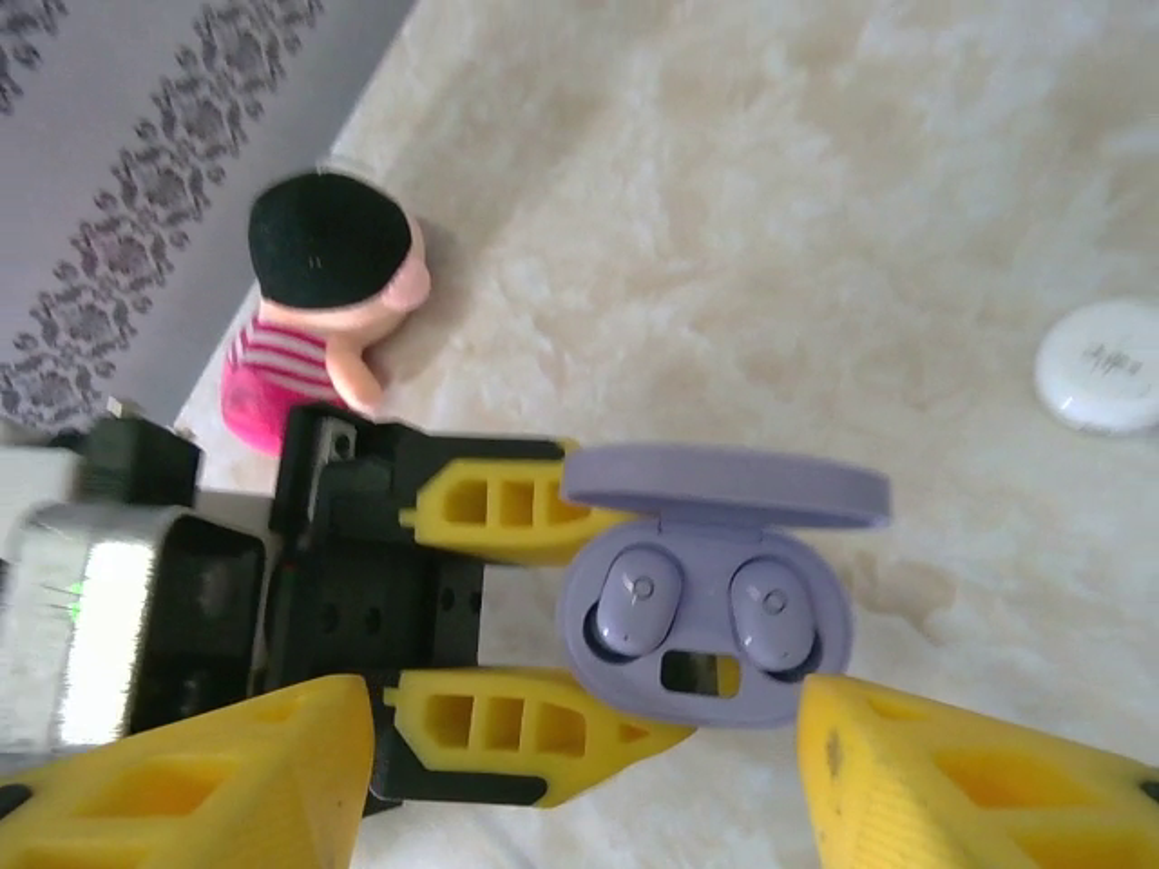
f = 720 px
The earbud at (774, 620): how wide, in millimetres?
=> 15
